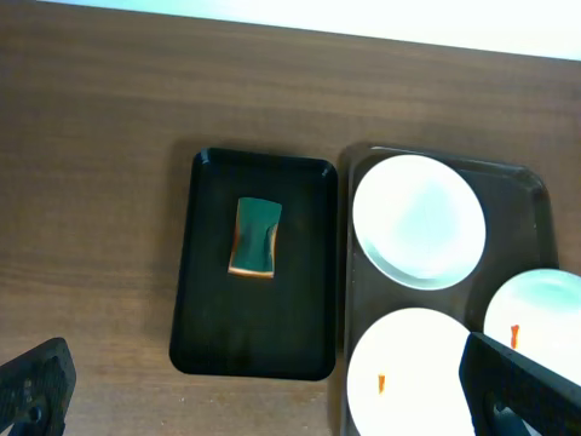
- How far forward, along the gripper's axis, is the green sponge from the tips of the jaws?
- About 34.0 centimetres
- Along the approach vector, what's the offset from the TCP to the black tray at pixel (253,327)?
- About 30.4 centimetres
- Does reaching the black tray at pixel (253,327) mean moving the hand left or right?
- Left
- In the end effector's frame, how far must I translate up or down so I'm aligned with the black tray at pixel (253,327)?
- 26.1 centimetres down
